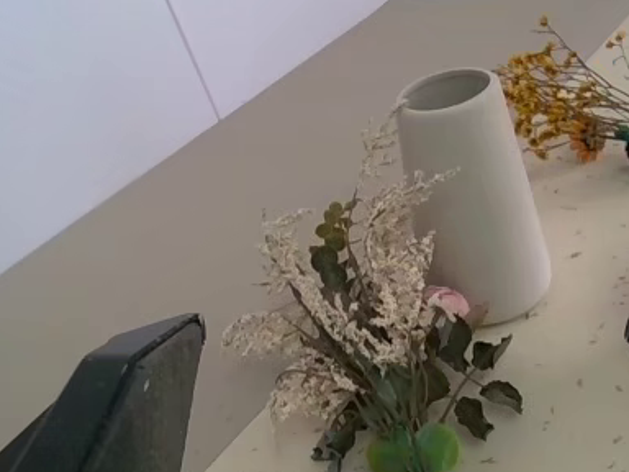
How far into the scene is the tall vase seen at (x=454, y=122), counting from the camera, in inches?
12.6 inches.

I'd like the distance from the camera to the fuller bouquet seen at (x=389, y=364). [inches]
12.8 inches.

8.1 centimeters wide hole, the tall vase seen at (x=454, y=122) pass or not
Yes.

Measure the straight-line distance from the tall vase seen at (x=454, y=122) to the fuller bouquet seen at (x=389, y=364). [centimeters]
12.6 centimeters.

